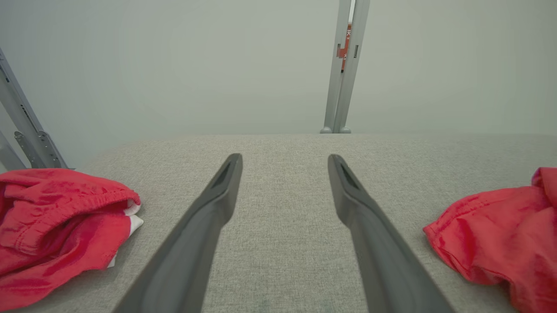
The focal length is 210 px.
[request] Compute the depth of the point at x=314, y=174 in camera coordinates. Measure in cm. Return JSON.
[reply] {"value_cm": 29.2}
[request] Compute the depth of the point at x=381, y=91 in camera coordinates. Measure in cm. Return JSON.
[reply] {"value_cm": 66.6}
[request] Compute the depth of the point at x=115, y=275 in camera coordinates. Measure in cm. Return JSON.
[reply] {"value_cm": 18.0}
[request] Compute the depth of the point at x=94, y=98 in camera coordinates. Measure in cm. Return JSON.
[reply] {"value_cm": 64.3}
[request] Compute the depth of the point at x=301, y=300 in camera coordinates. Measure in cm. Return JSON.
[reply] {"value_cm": 16.5}
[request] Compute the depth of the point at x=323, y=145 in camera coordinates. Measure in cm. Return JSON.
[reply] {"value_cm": 36.8}
